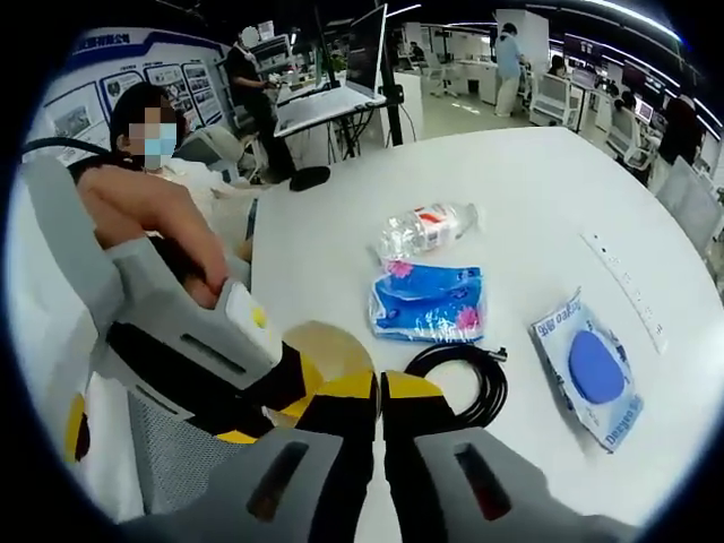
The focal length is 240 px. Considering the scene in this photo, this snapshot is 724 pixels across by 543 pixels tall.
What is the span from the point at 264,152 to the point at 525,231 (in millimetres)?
2045

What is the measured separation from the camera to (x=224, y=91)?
8.716ft

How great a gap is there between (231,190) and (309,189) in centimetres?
39.7

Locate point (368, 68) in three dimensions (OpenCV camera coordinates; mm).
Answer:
(-14, -465, 428)

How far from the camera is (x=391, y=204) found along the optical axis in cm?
42.8

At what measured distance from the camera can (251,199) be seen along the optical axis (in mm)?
660

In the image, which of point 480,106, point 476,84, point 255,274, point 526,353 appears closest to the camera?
point 526,353

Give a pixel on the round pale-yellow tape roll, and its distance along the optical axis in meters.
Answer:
[326,345], 0.130 meters

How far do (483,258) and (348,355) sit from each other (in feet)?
0.88

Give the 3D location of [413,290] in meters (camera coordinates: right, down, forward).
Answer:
(0.049, 0.032, 0.294)

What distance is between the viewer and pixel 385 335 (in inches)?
10.55

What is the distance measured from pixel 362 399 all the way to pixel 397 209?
1.211 feet

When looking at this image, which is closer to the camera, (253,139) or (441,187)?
(441,187)

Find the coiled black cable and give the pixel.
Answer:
(470, 379)

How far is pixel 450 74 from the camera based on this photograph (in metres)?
3.30

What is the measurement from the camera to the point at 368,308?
30.3cm

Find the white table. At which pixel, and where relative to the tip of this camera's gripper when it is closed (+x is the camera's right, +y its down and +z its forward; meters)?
(543, 215), offset (0.304, -0.146, 0.229)

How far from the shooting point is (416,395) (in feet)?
0.27

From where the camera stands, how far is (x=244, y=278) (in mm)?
366

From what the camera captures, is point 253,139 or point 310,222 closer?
point 310,222
